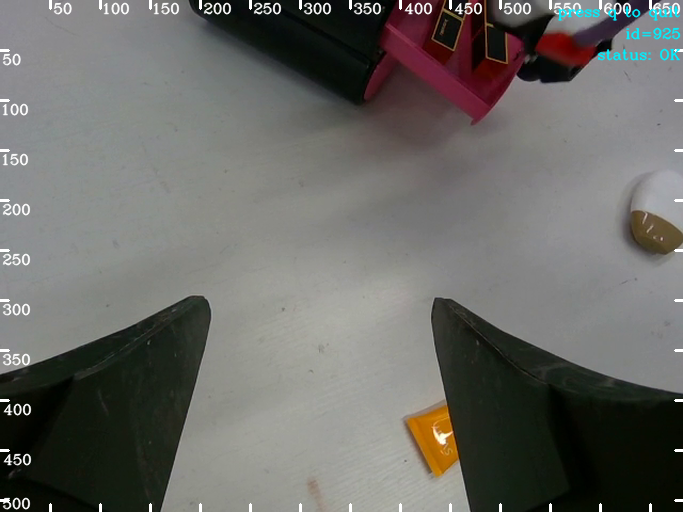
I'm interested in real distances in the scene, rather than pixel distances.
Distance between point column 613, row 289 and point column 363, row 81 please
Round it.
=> 31 centimeters
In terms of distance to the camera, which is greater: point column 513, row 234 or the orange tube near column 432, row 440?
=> point column 513, row 234
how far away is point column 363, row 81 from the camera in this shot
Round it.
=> 37 centimeters
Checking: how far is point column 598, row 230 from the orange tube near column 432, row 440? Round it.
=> 27 centimeters
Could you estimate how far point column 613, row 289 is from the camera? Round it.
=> 40 centimeters
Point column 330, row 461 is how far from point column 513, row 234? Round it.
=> 26 centimeters
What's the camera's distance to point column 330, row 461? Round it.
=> 32 centimeters
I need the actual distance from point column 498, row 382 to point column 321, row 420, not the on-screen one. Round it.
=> 26 centimeters
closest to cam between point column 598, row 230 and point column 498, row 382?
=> point column 498, row 382
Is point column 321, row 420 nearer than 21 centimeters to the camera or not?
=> no
